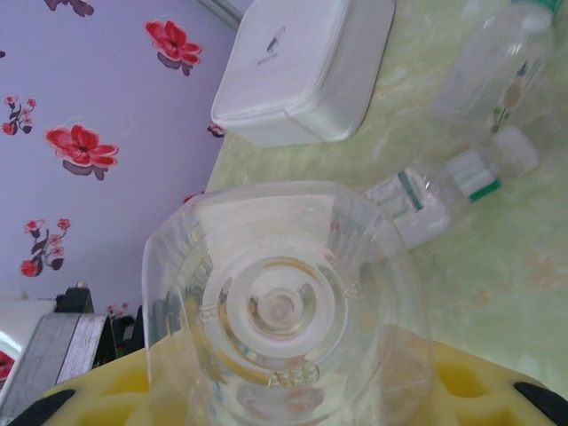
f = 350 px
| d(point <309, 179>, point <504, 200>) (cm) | 25 |
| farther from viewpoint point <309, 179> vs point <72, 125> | point <72, 125> |
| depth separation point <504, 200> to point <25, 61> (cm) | 26 |
